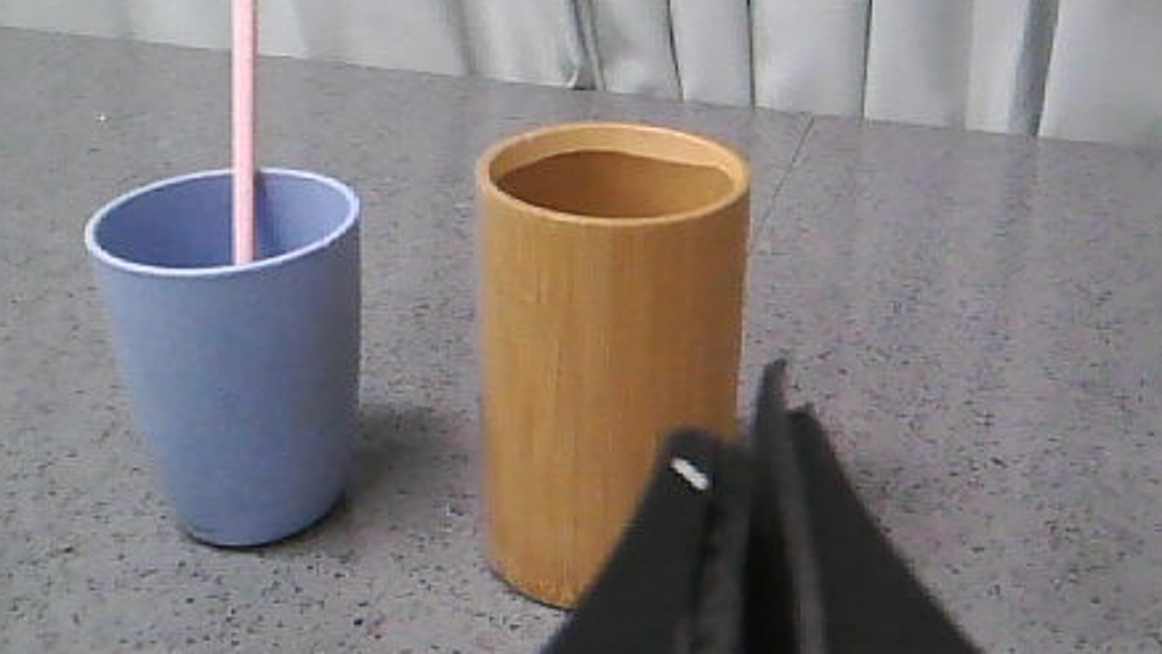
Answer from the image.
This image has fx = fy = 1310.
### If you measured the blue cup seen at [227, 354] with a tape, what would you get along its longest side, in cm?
12.1

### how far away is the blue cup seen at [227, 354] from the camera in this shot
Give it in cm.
38.2

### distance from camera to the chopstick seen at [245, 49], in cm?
43.7

